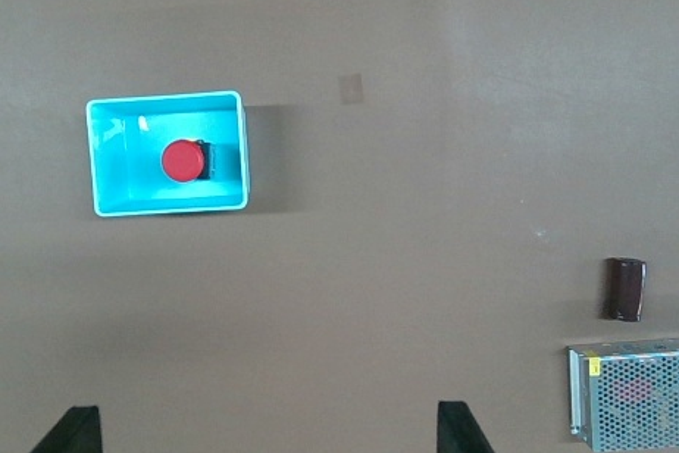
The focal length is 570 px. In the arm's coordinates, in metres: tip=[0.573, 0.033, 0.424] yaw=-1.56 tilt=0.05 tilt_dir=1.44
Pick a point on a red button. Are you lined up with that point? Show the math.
Red button: at (184, 162)
Spot straight below the gripper: (318, 227)
Offset right in the image ≈ -0.118 m
Offset up in the image ≈ 0.071 m
Image right, in the arm's axes = (cos(yaw), sin(yaw)) = (cos(-1.56), sin(-1.56)) = (0.011, -1.000)
Image up, in the arm's axes = (-sin(yaw), cos(yaw)) = (1.000, 0.011)
Move = offset right * image right + offset up * image up = -0.118 * (0.011, -1.000) + 0.071 * (1.000, 0.011) = (0.070, 0.119) m
New position = tip + move = (0.573, 0.033) + (0.070, 0.119) = (0.643, 0.152) m
Distance to move = sqrt(0.070^2 + 0.119^2) = 0.138 m
Lined up (within 0.02 m)? 0.138 >= 0.02, so no
